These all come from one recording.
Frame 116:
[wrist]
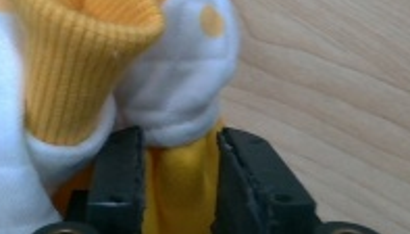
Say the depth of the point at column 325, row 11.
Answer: about 17.3 centimeters
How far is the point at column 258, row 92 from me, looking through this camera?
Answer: about 15.2 centimeters
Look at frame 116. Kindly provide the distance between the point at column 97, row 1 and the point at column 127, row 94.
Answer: about 1.9 centimeters
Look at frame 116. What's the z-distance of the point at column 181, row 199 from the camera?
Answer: about 9.8 centimeters
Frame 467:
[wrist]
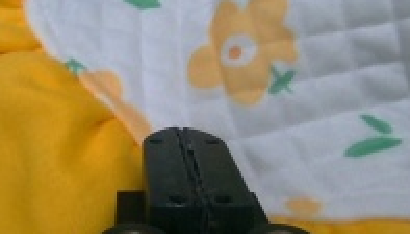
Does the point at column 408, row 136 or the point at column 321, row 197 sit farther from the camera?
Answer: the point at column 408, row 136
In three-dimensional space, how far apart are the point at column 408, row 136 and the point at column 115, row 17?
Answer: about 8.5 centimeters
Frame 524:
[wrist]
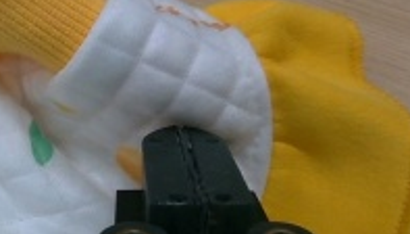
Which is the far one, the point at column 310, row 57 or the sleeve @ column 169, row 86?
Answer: the point at column 310, row 57
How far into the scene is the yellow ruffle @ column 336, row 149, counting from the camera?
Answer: about 10.5 centimeters
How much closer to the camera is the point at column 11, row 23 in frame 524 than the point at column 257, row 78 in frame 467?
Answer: 2.1 centimeters
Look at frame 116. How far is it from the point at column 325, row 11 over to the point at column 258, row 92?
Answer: about 4.5 centimeters
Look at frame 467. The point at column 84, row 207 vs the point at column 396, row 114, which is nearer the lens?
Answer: the point at column 84, row 207
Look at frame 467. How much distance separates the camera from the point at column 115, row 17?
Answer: about 12.7 centimeters
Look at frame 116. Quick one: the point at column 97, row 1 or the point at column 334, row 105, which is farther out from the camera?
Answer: the point at column 334, row 105
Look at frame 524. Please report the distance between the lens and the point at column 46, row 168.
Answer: about 10.0 centimeters
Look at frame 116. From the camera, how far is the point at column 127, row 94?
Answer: about 8.7 centimeters
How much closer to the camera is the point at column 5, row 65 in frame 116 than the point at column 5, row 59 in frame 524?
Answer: 2.1 centimeters
